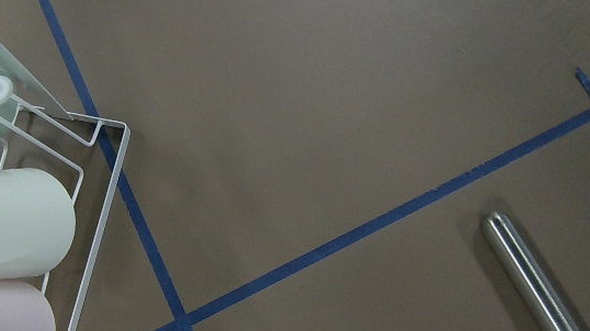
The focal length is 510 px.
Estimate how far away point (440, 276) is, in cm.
40.1
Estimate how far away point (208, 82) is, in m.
0.461
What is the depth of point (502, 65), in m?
0.448
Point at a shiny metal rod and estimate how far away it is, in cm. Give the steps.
Pixel: (542, 298)
Edge pixels: (533, 313), (560, 297)
Size in pixels = √((560 − 533)² + (313 − 297)²) = 31 px
Actual size ≈ 2.3 cm
Depth = focal length × actual size ÷ size in pixels = 510 × 2.3 ÷ 31 = 37.8 cm
